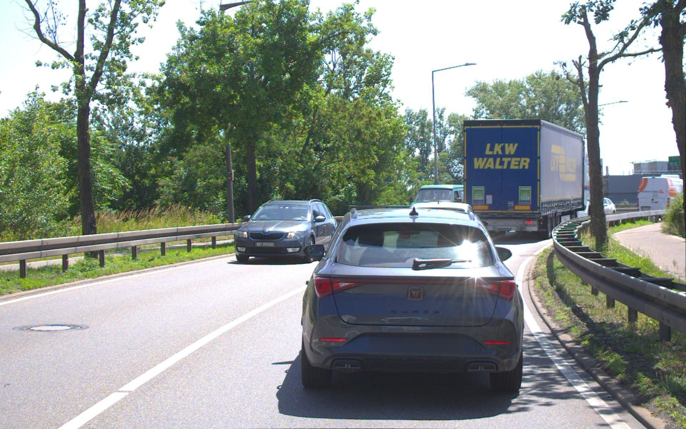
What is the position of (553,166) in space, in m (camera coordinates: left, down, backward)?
(-7.01, -1.41, -40.29)

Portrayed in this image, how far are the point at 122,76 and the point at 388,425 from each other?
1897 centimetres

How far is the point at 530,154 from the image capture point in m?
40.0

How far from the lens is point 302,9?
121 ft

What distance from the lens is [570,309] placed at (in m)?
15.8

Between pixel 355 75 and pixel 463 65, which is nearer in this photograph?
pixel 355 75

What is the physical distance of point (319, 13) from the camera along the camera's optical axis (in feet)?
122

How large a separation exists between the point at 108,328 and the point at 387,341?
6.25 metres

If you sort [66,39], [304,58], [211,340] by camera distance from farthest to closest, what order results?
[304,58] → [66,39] → [211,340]

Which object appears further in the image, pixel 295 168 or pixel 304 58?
pixel 295 168

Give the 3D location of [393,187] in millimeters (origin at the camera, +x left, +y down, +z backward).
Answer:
(-2593, -1113, -59634)

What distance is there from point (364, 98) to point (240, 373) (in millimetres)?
49940

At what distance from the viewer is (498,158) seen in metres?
40.3

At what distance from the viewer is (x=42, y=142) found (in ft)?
118

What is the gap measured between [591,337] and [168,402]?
207 inches

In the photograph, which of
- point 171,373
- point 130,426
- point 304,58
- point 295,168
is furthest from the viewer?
point 295,168

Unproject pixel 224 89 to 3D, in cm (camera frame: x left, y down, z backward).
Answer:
(336, -345, -3533)

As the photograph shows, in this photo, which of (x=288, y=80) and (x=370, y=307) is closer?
(x=370, y=307)

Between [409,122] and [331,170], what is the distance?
7.86 metres

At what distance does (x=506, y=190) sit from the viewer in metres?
40.3

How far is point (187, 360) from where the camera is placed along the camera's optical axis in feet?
37.6

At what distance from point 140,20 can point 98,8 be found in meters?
0.96

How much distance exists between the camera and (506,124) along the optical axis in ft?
132
